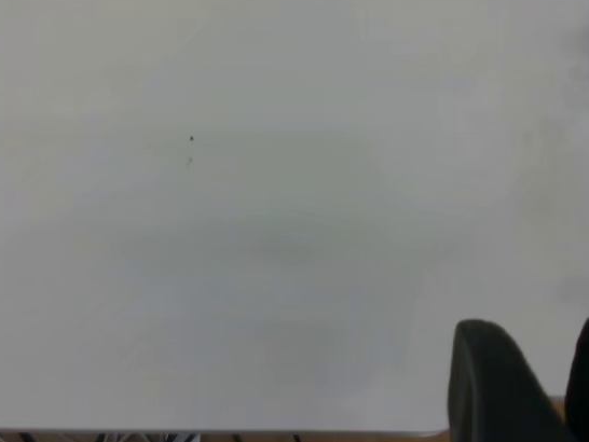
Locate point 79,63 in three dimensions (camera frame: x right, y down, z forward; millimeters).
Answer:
(-192, -141, 589)

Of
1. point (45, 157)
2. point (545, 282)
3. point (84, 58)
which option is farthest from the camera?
point (84, 58)

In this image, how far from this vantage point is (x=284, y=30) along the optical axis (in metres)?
0.610

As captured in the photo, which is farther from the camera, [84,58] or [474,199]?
[84,58]

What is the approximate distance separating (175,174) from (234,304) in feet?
0.407

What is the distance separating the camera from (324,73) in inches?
23.15

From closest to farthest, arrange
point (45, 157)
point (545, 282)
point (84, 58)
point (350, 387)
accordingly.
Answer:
point (350, 387) < point (545, 282) < point (45, 157) < point (84, 58)

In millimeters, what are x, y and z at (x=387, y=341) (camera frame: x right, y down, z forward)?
(67, 87, 478)

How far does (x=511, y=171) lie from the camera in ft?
1.787

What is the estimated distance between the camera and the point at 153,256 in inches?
19.89

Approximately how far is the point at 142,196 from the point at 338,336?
0.191 metres

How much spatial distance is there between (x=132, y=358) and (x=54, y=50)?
299 mm

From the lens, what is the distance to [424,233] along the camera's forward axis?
517 mm

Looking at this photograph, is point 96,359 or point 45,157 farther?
point 45,157

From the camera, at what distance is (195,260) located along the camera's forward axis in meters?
0.504

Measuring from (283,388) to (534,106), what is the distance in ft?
1.066

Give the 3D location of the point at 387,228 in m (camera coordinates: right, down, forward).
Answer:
(0.073, 0.006, 0.519)

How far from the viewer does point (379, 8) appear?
62.4 cm

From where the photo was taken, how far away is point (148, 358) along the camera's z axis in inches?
18.50

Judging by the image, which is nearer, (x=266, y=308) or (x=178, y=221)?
(x=266, y=308)

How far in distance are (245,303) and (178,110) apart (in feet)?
0.611

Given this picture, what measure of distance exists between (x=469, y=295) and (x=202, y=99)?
277 millimetres

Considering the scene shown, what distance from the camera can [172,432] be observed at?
0.451m
